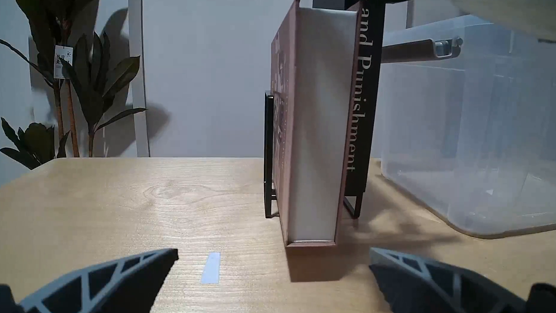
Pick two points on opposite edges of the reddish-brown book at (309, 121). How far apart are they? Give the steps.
True size ≈ 16.4 cm
Edges: (302, 245), (316, 8)
Size in pixels = √((316 - 302)² + (245 - 8)²) = 237 px
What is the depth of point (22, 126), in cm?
135.3
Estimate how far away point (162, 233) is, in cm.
29.5
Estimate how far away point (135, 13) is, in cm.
124.1
